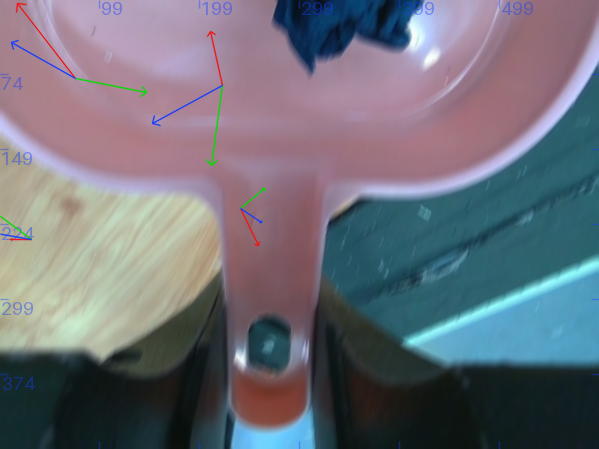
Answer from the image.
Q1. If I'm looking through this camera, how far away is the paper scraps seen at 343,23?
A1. 10.1 cm

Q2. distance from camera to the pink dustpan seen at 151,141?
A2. 11.2 cm

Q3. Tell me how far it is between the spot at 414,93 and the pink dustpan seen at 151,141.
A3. 7.5 cm

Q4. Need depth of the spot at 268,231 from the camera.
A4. 10.5 cm

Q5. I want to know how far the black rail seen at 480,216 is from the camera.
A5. 21.6 cm

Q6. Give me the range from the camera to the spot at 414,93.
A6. 11.7 cm

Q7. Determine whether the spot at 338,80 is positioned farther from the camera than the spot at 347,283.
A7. No

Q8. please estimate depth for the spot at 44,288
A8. 29.1 cm

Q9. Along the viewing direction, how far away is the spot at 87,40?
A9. 10.7 cm

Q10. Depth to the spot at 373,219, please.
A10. 22.4 cm

